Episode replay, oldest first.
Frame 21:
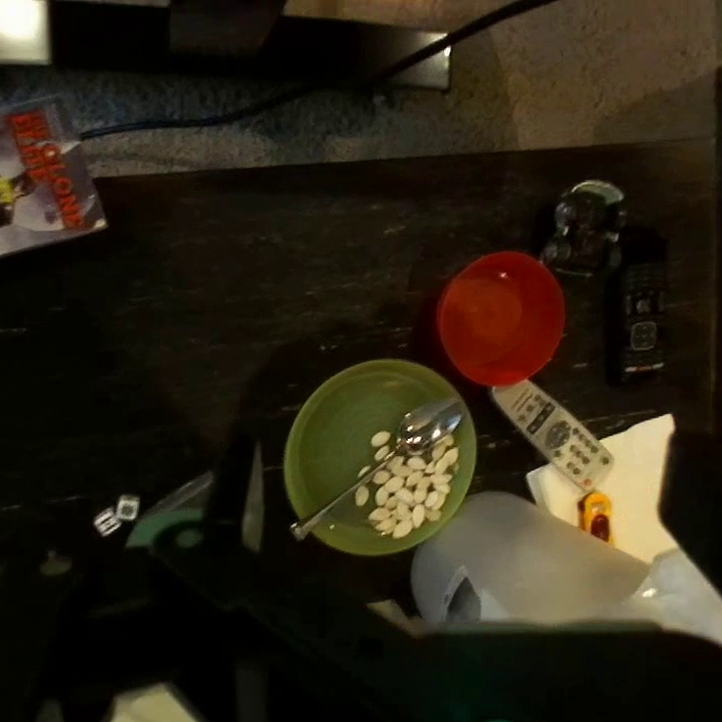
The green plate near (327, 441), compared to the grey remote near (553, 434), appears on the left side in the image.
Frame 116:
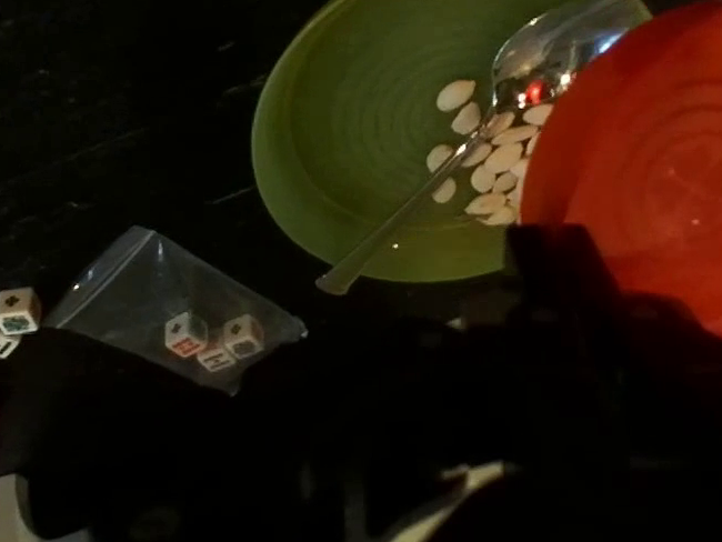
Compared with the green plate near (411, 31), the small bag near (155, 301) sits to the left in the photo.
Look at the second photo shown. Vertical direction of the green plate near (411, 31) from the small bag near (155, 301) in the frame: up
